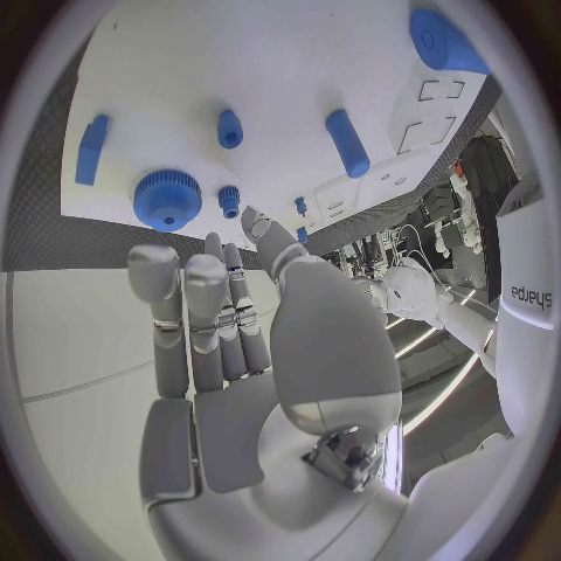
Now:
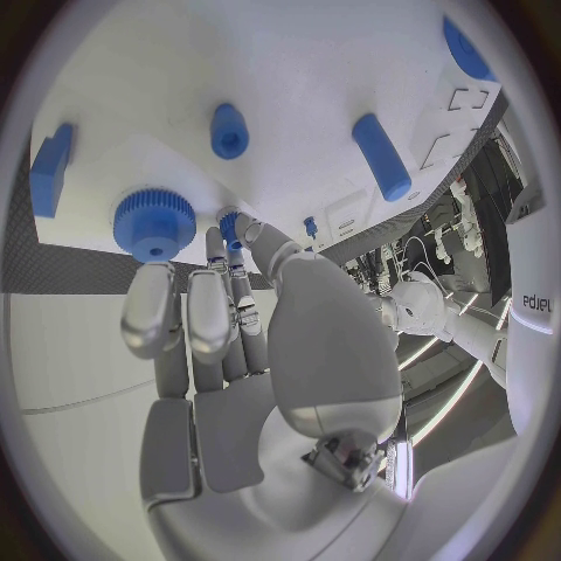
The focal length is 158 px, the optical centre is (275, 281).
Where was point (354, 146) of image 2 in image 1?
[328, 136]
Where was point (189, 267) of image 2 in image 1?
[195, 244]
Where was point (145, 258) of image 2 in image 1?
[159, 227]
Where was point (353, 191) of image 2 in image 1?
[338, 174]
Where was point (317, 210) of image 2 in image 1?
[306, 191]
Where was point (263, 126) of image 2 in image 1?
[254, 124]
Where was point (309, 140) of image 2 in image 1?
[291, 132]
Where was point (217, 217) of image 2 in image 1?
[219, 195]
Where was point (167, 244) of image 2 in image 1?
[178, 214]
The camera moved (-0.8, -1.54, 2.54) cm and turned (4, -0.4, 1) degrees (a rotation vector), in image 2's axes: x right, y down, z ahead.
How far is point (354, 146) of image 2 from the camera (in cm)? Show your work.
Same point in image 1: (328, 136)
Lens distortion: too large to triangulate
Depth by eye ≈ 7.9 cm
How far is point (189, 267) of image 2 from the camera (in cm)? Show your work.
Same point in image 1: (195, 244)
Lens distortion: too large to triangulate
Depth by eye ≈ 20.1 cm
